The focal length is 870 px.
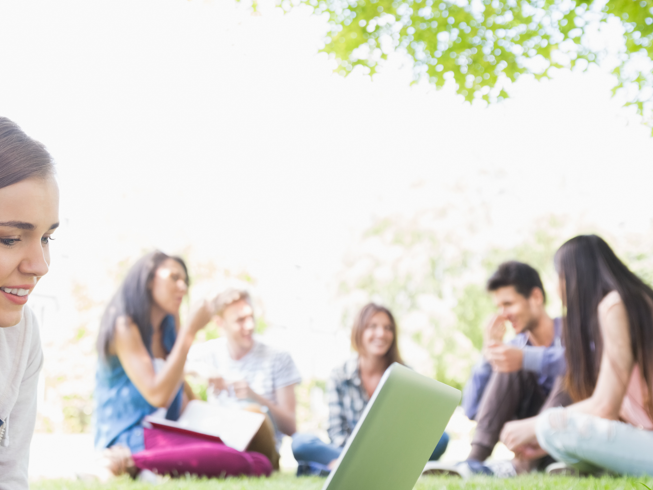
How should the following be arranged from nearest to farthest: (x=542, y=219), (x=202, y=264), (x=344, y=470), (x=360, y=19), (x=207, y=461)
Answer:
(x=344, y=470) → (x=207, y=461) → (x=360, y=19) → (x=202, y=264) → (x=542, y=219)

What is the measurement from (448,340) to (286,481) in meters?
19.8

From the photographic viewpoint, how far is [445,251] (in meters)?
26.7

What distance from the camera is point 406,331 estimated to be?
25.3m

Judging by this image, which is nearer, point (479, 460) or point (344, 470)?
point (344, 470)

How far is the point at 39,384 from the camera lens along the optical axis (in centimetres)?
328

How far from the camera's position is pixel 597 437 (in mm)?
5263

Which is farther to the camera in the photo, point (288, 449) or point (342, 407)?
point (288, 449)

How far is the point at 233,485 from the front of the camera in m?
4.77

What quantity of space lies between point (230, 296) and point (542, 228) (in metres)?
22.1

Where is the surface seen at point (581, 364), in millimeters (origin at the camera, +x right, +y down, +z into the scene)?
(1594, 747, 5681)

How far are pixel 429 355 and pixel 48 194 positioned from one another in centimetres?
2315

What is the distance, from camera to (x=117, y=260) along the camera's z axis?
73.2 feet

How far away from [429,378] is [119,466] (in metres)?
4.99

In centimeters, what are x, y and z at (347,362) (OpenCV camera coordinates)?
(17, 104, 787)

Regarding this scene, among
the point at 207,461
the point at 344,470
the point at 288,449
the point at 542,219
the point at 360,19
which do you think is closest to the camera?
the point at 344,470

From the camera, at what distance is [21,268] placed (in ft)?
6.72

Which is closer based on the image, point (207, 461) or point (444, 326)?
point (207, 461)

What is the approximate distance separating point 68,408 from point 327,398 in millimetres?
14592

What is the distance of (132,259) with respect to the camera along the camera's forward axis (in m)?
22.5

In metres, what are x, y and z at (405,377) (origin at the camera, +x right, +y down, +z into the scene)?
(0.13, 0.22, 1.48)

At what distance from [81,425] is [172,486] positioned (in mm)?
17426

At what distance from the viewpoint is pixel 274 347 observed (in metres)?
8.05
